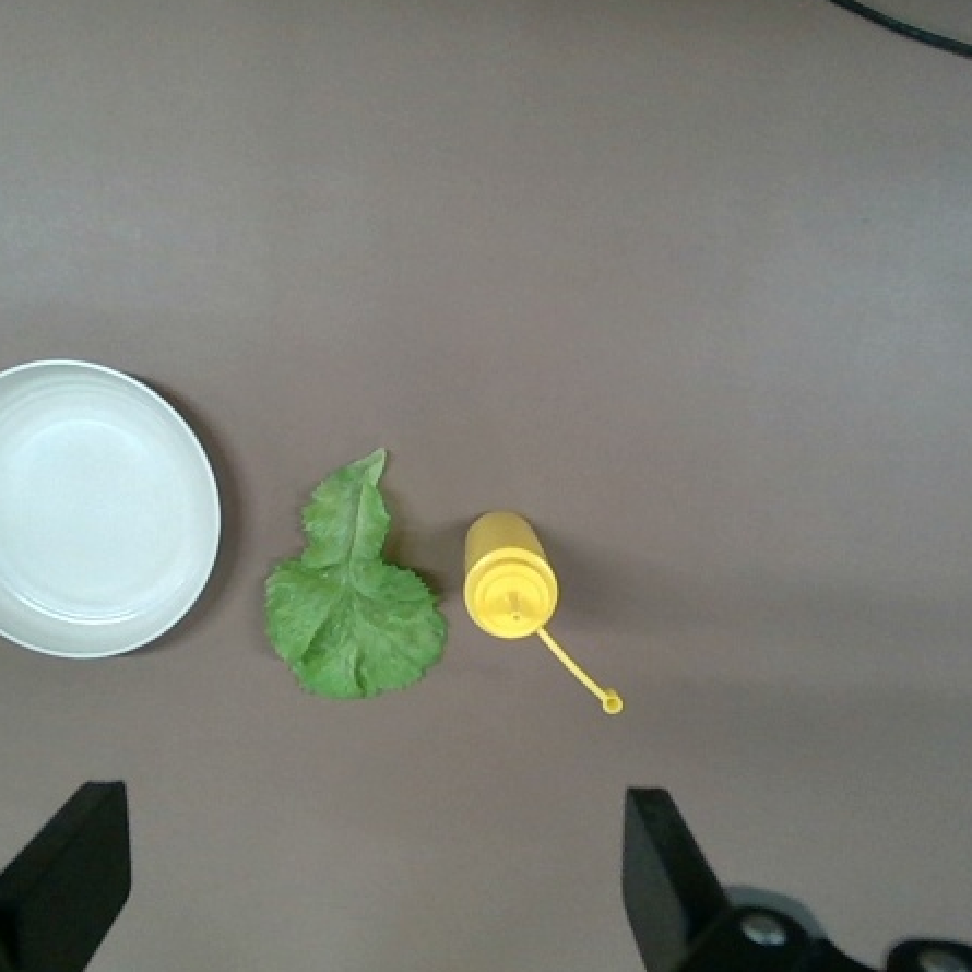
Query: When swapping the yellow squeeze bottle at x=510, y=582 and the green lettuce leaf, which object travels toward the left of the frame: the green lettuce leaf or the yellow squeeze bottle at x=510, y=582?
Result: the yellow squeeze bottle
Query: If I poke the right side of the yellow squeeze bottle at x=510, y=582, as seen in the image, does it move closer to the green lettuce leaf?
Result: yes
